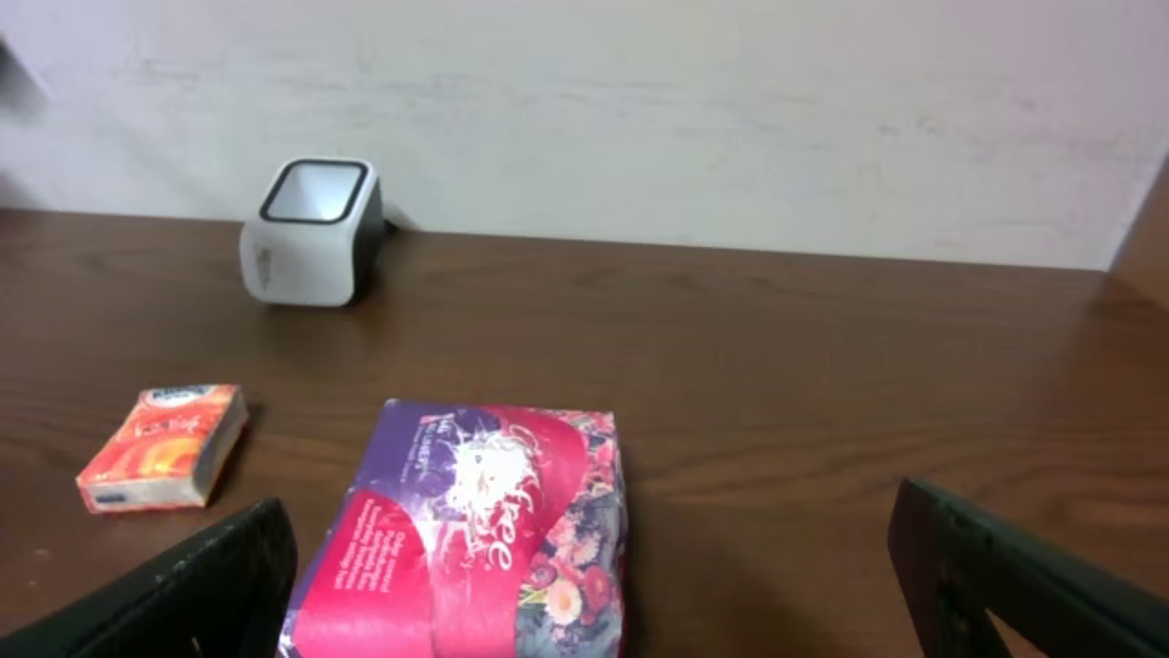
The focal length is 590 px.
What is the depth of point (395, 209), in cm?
58.4
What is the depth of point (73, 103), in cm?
53.5
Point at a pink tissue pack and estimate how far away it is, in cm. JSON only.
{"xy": [468, 565], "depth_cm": 21.3}
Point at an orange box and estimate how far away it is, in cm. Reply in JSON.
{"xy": [152, 472], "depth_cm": 27.8}
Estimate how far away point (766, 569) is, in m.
0.29
